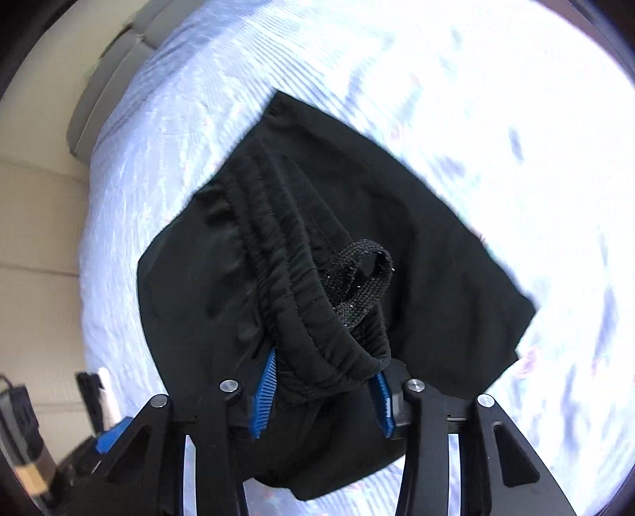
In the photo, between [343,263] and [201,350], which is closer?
[343,263]

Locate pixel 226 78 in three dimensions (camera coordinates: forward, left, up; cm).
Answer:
(25.4, 14.0, 28.6)

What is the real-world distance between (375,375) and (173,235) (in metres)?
0.223

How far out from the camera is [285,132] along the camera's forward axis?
17.6 centimetres

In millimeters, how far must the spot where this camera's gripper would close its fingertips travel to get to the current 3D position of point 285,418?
64

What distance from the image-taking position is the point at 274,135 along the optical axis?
7.14 inches

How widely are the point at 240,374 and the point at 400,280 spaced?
3.76 inches

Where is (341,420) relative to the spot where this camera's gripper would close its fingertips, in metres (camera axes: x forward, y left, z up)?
(0.000, -0.011, -0.054)

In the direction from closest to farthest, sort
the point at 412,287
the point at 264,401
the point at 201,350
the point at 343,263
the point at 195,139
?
the point at 264,401 → the point at 343,263 → the point at 412,287 → the point at 201,350 → the point at 195,139

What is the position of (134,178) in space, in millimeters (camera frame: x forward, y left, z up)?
(344, 363, 184)

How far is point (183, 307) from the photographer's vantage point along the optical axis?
193mm

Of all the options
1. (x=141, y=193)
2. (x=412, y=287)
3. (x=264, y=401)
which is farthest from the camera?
(x=141, y=193)

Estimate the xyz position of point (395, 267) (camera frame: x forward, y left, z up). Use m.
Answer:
(0.134, -0.042, 0.003)

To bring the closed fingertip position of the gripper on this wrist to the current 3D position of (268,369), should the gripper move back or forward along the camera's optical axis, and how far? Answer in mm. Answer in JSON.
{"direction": "back", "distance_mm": 43}

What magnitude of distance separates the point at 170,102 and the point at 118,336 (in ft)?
1.581

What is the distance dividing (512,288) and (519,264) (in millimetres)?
15

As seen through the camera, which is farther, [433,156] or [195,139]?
[195,139]

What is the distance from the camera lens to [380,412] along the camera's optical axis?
0.074 m

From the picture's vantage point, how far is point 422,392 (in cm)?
6.9

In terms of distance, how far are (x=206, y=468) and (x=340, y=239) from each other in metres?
0.124

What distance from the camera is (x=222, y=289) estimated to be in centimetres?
17.7

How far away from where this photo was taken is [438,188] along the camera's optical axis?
0.128m

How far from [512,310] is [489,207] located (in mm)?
60

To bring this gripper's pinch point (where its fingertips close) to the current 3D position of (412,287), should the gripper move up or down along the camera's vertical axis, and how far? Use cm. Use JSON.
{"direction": "up", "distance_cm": 2.9}

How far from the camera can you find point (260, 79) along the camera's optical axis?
0.216 metres

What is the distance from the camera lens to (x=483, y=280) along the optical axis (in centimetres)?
11.0

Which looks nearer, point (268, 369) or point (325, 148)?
point (268, 369)
